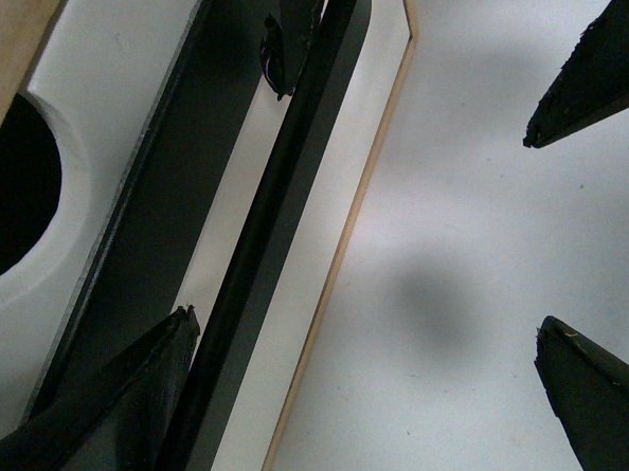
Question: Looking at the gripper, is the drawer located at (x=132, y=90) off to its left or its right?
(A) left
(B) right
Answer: (A)

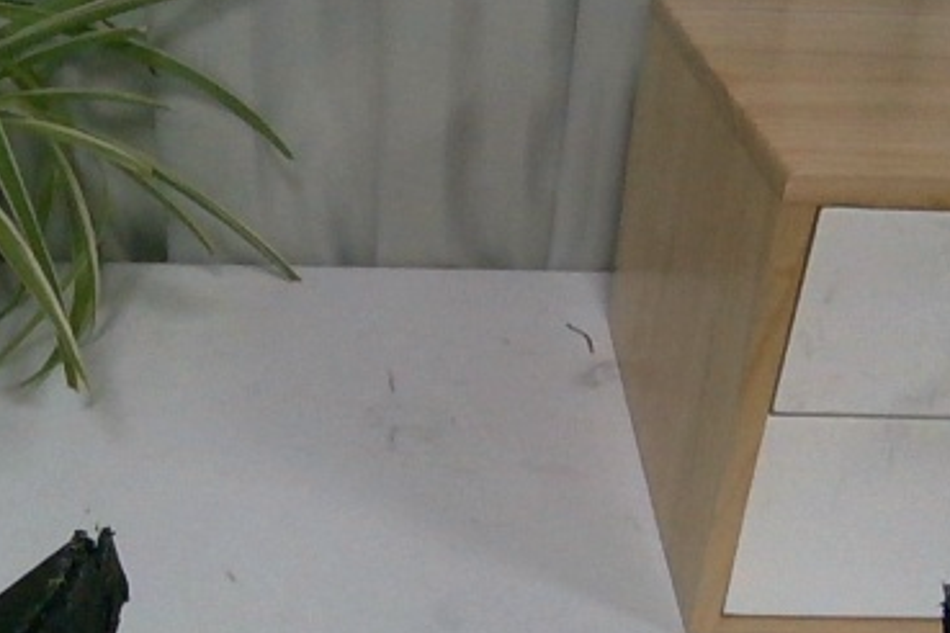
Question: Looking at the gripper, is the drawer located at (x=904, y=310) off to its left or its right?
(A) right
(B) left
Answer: (A)

